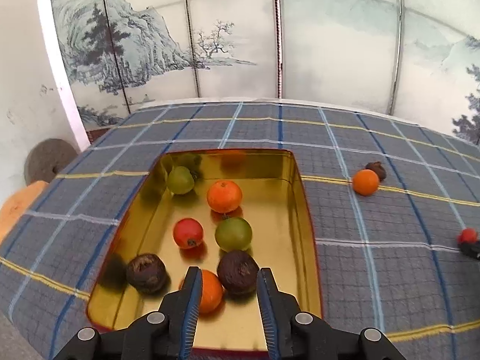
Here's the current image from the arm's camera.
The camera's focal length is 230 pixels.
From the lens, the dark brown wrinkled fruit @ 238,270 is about 19.2 cm away.
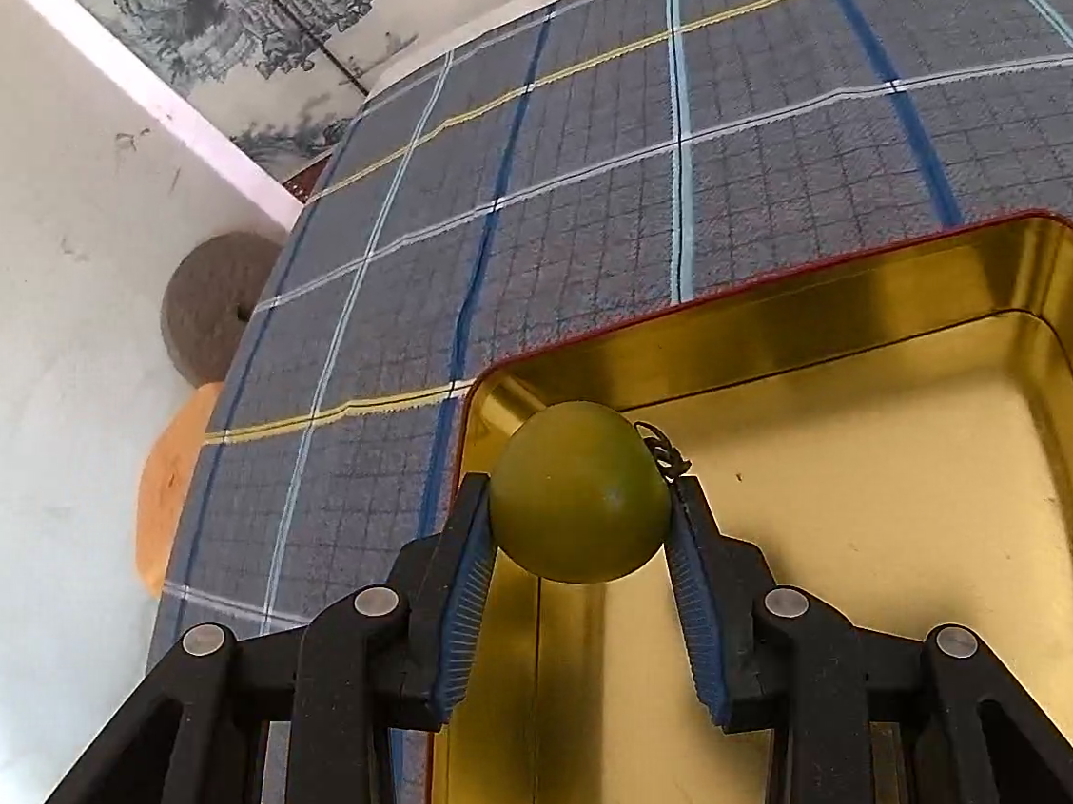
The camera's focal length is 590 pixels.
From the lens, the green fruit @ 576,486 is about 10.3 cm away.
